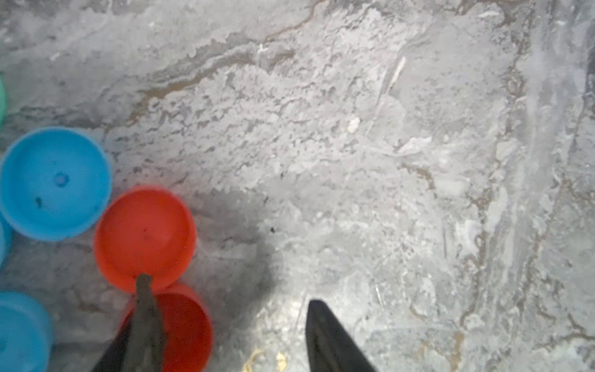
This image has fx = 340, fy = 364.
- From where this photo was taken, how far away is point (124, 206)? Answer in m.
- 0.088m
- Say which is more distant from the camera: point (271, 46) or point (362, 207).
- point (362, 207)
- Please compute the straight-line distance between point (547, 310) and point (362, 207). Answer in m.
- 0.097m
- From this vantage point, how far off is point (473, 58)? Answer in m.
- 0.138m
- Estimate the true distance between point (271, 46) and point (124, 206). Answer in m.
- 0.063m
